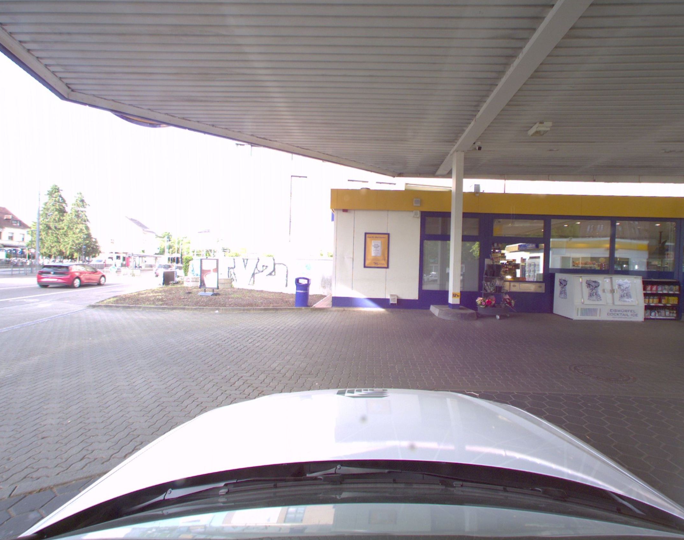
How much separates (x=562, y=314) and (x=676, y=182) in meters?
6.78

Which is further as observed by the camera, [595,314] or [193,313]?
[193,313]

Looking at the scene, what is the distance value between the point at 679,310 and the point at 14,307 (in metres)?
22.0

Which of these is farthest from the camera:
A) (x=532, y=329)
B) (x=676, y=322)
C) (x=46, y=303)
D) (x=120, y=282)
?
(x=120, y=282)

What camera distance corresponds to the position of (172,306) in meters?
10.4

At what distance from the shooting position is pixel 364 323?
24.4 feet

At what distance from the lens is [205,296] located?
1294cm

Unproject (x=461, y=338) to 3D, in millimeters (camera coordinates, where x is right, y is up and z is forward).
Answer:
(2425, -1355, 6118)

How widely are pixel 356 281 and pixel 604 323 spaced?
6.51 metres

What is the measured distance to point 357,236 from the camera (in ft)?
30.7

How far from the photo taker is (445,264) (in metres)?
9.23

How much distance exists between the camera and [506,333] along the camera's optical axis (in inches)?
254

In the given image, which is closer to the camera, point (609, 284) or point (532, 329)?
point (532, 329)

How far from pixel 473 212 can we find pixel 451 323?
12.0 feet

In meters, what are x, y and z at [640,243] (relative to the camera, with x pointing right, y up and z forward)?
(13.51, 1.16, 13.30)

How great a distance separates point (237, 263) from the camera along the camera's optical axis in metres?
18.9

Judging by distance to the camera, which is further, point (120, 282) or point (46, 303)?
point (120, 282)

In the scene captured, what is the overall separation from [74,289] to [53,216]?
210 feet

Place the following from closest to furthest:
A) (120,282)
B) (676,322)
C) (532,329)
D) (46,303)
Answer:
(532,329) < (676,322) < (46,303) < (120,282)

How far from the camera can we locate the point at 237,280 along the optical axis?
18.8m

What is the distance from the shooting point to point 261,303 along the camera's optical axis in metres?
10.5

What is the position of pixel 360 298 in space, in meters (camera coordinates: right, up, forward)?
(0.60, -0.86, 9.40)

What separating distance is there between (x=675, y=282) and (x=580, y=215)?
3116 mm
